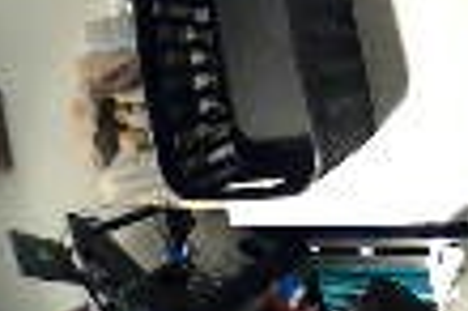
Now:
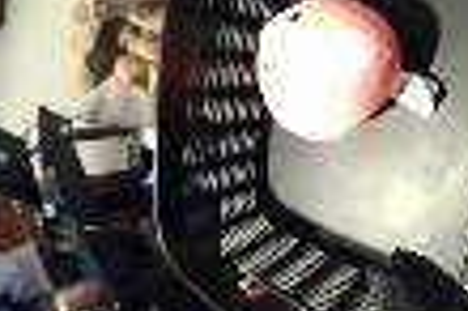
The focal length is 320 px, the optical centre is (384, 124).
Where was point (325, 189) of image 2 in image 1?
[274, 110]
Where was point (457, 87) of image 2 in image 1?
out of view
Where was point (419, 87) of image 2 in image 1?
hidden
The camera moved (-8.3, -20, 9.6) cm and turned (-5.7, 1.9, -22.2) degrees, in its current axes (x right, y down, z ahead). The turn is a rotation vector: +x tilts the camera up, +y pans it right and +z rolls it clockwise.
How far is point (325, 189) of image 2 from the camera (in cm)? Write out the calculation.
Same point in image 1: (274, 110)
Lens distortion: small
Corrected for the turn = (274, 110) rotated by (5.7, -1.9, 22.2) degrees = (280, 34)
Parallax in y = 34 - 189 = -155 px
Pixels from centre = 34 - 124 = -90 px
Depth = (focal length * move down - pixels from centre * move ahead) / parallax = (320 * (-20) - (-90) * 9.6) / (-155) = (-6400 - (-864)) / (-155) = -5536 / (-155) = 35.7 cm
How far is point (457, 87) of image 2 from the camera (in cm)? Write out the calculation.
Same point in image 1: out of view, so can't triangulate
Estimated depth ≈ 27.8 cm
